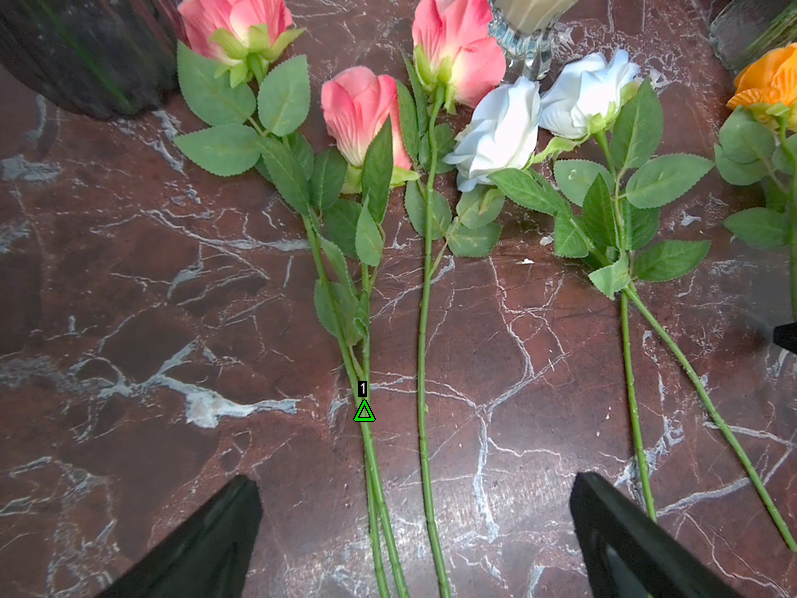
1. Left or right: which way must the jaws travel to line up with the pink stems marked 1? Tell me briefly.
Left for the pink stems marked 1.
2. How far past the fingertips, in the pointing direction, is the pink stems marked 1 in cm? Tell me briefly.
About 10.1 cm, forward only.
